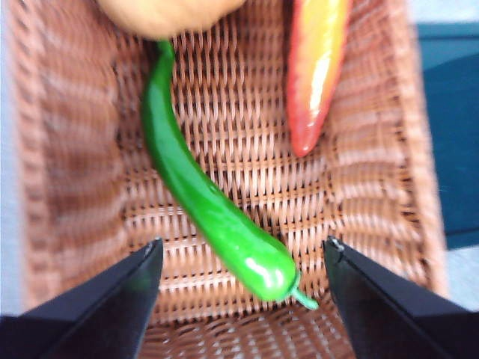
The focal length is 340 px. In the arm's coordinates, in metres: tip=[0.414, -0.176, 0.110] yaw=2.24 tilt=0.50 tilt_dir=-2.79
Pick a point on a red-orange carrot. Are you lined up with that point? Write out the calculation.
Red-orange carrot: at (314, 68)
Where the gripper would land: (230, 241)
Offset right in the picture ≈ 0.053 m
Offset up in the picture ≈ 0.103 m
Picture right, in the arm's axes = (cos(yaw), sin(yaw)) = (cos(2.24), sin(2.24)) = (-0.620, 0.784)
Picture up, in the arm's axes = (-sin(yaw), cos(yaw)) = (-0.784, -0.620)
Move = offset right * picture right + offset up * picture up = 0.053 * (-0.620, 0.784) + 0.103 * (-0.784, -0.620) = (-0.114, -0.022) m
Goal = tip + move = (0.414, -0.176) + (-0.114, -0.022) = (0.300, -0.198) m
Length of the move = sqrt((-0.114)^2 + (-0.022)^2) = 0.116 m
Lined up (within 0.02 m)? 0.116 >= 0.02, so no
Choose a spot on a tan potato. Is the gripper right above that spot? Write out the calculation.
Tan potato: at (164, 11)
Where the gripper would land: (230, 241)
Offset right in the picture ≈ -0.035 m
Offset up in the picture ≈ 0.123 m
Picture right, in the arm's axes = (cos(yaw), sin(yaw)) = (cos(2.24), sin(2.24)) = (-0.620, 0.784)
Picture up, in the arm's axes = (-sin(yaw), cos(yaw)) = (-0.784, -0.620)
Move = offset right * picture right + offset up * picture up = -0.035 * (-0.620, 0.784) + 0.123 * (-0.784, -0.620) = (-0.075, -0.104) m
Goal = tip + move = (0.414, -0.176) + (-0.075, -0.104) = (0.339, -0.280) m
Length of the move = sqrt((-0.075)^2 + (-0.104)^2) = 0.128 m
Lined up (within 0.02 m)? 0.128 >= 0.02, so no
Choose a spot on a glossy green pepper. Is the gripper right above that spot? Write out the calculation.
Glossy green pepper: at (201, 202)
Where the gripper would land: (230, 241)
Offset right in the picture ≈ -0.015 m
Offset up in the picture ≈ 0.021 m
Picture right, in the arm's axes = (cos(yaw), sin(yaw)) = (cos(2.24), sin(2.24)) = (-0.620, 0.784)
Picture up, in the arm's axes = (-sin(yaw), cos(yaw)) = (-0.784, -0.620)
Move = offset right * picture right + offset up * picture up = -0.015 * (-0.620, 0.784) + 0.021 * (-0.784, -0.620) = (-0.007, -0.025) m
Goal = tip + move = (0.414, -0.176) + (-0.007, -0.025) = (0.407, -0.201) m
Length of the move = sqrt((-0.007)^2 + (-0.025)^2) = 0.026 m
Lined up (within 0.02 m)? 0.026 >= 0.02, so no
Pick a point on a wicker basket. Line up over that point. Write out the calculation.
Wicker basket: at (359, 187)
Where the gripper would land: (230, 241)
Offset right in the picture ≈ 0.086 m
Offset up in the picture ≈ 0.031 m
Picture right, in the arm's axes = (cos(yaw), sin(yaw)) = (cos(2.24), sin(2.24)) = (-0.620, 0.784)
Picture up, in the arm's axes = (-sin(yaw), cos(yaw)) = (-0.784, -0.620)
Move = offset right * picture right + offset up * picture up = 0.086 * (-0.620, 0.784) + 0.031 * (-0.784, -0.620) = (-0.078, 0.048) m
Goal = tip + move = (0.414, -0.176) + (-0.078, 0.048) = (0.336, -0.128) m
Length of the move = sqrt((-0.078)^2 + 0.048^2) = 0.092 m
Lined up before the move (within 0.02 m)? 0.092 >= 0.02, so no
